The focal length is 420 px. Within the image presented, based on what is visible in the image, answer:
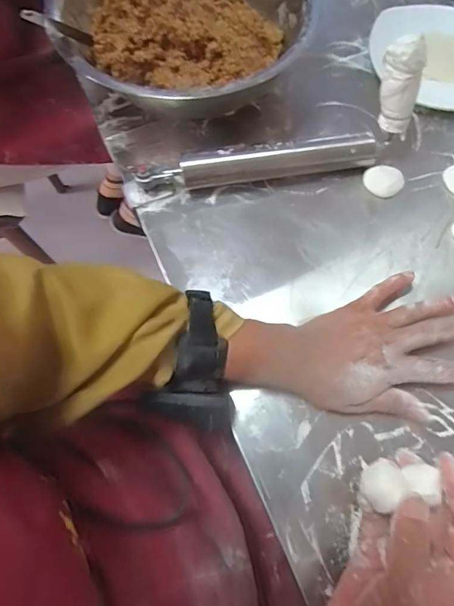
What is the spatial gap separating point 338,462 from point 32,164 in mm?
585

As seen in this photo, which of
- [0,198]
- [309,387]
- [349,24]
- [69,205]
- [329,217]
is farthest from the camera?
[69,205]

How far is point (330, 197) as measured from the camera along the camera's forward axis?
0.435 m

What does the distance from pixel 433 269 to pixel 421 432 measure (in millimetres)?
154

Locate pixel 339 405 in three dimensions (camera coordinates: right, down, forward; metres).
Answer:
(0.094, 0.081, 0.341)

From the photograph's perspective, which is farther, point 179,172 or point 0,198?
point 0,198

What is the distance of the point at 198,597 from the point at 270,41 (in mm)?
544

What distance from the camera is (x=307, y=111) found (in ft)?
1.557

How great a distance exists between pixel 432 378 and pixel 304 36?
360 millimetres

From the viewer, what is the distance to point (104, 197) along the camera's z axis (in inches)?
44.00

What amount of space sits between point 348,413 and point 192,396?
0.127 meters

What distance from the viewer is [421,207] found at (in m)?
0.416

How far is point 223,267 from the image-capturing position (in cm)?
42.1

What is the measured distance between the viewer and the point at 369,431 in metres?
0.355

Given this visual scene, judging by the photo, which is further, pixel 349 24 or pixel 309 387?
pixel 349 24

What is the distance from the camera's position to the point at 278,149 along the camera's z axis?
0.419 m

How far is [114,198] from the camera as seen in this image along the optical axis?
1112 mm

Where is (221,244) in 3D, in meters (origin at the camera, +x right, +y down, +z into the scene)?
(-0.002, -0.062, 0.430)

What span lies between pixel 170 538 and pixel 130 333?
6.12 inches

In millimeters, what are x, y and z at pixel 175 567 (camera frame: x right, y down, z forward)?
(-31, 183, 326)

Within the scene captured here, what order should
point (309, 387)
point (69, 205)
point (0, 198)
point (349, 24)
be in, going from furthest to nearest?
point (69, 205)
point (0, 198)
point (349, 24)
point (309, 387)

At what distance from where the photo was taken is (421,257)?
39.9cm
